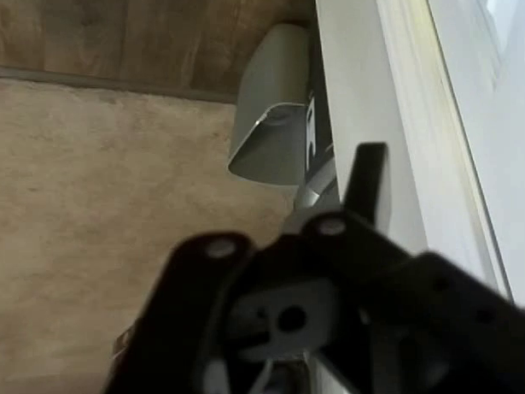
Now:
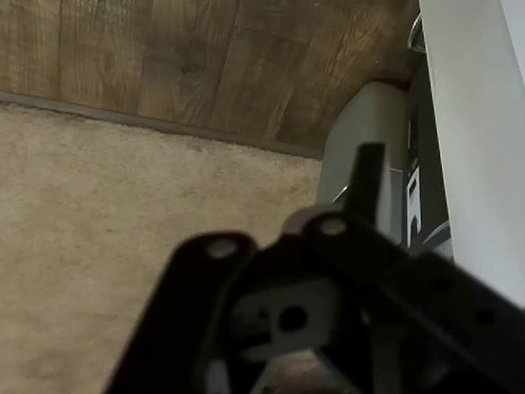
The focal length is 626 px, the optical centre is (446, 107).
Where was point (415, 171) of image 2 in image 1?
[311, 101]
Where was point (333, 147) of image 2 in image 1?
[246, 90]
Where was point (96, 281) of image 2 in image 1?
[27, 241]
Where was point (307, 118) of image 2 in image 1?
[219, 63]
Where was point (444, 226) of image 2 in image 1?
[332, 146]
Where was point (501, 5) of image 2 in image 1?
out of view
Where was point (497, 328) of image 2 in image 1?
on the gripper
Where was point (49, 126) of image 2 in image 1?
out of view
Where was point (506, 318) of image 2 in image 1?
on the gripper
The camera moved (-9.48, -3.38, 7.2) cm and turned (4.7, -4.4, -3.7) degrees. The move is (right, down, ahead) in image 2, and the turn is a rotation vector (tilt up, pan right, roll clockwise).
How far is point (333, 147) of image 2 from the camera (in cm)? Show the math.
Same point in image 1: (246, 90)
Lens distortion: small
With the camera's turn undone = (246, 90) rotated by (-4.7, 4.4, 3.7) degrees = (298, 130)
Disparity in x = 298 − 333 = -35 px
Pixels from centre = 298 − 446 = -148 px
Depth = (focal length × move right − pixels from centre × move ahead) / disparity = (626 × (-9.48) − (-148) × 7.2) / (-35) = (-5934.48 − (-1065.6)) / (-35) = -4868.88 / (-35) = 139.1 cm
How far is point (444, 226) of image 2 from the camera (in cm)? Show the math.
Same point in image 1: (332, 146)
Lens distortion: small
With the camera's turn undone = (332, 146) rotated by (-4.7, 4.4, 3.7) degrees = (376, 191)
Disparity in x = 376 − 444 = -68 px
Pixels from centre = 376 − 446 = -70 px
Depth = (focal length × move right − pixels from centre × move ahead) / disparity = (626 × (-9.48) − (-70) × 7.2) / (-68) = (-5934.48 − (-504)) / (-68) = -5430.48 / (-68) = 79.9 cm
